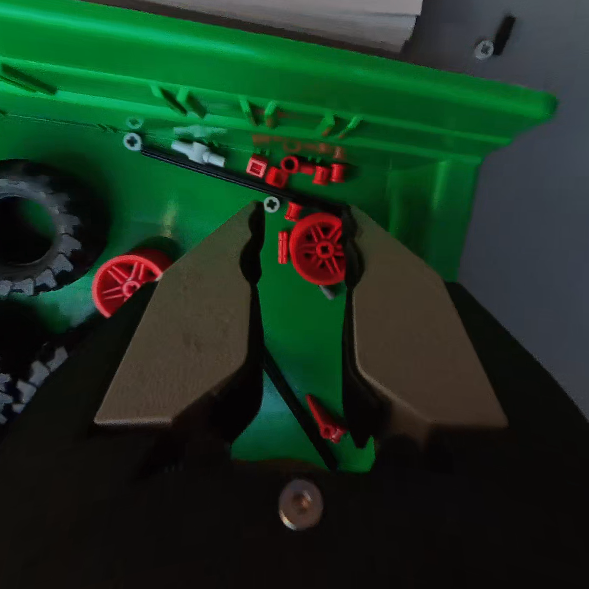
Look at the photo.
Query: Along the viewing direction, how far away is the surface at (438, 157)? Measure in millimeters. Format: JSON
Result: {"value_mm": 124}
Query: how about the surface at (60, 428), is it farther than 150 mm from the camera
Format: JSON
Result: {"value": false}
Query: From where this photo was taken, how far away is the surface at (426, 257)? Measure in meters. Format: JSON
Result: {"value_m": 0.138}
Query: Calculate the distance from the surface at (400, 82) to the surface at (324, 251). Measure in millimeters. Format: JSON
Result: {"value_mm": 97}
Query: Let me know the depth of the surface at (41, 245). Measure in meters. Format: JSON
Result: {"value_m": 0.173}
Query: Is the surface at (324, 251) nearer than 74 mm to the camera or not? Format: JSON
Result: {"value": false}
